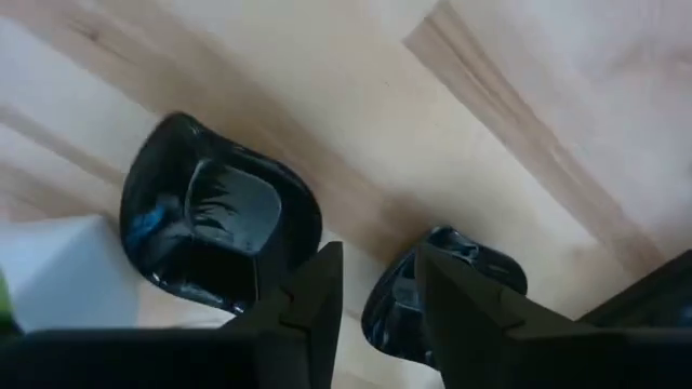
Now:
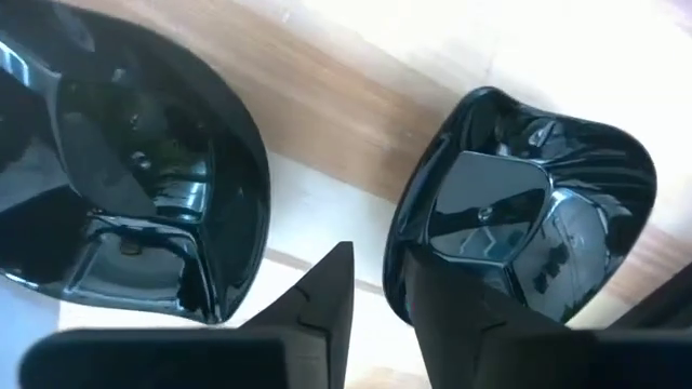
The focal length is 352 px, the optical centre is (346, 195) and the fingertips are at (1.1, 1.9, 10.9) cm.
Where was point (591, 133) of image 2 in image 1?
[496, 256]
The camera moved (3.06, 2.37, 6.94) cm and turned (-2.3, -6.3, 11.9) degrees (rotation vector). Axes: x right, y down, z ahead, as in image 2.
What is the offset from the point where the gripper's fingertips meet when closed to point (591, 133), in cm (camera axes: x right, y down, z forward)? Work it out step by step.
Same point in image 1: (496, 256)
Lens distortion: small
Corrected for the turn = (496, 256) rotated by (2.3, 6.3, -11.9) degrees = (552, 207)
Shift in y = 207 - 133 = 74 px
Pixels from centre = 207 - 195 = 12 px
Depth = (focal length * move down - pixels from centre * move ahead) / shift = (352 * 2.37 - 12 * 6.94) / 74 = (834.24 - 83.28) / 74 = 750.96 / 74 = 10.1 cm
Right of the camera = (x - centre x) * depth / focal length = (591 - 346) * 10.1 / 352 = 7.0 cm
Down from the camera = (y - centre y) * depth / focal length = (133 - 195) * 10.1 / 352 = -1.8 cm
From the fingertips = (right, down, depth) - fingertips = (7.0, -1.8, 10.1) - (1.1, 1.9, 10.9) = (5.9, -3.7, -0.8) cm
Between the fingers? no
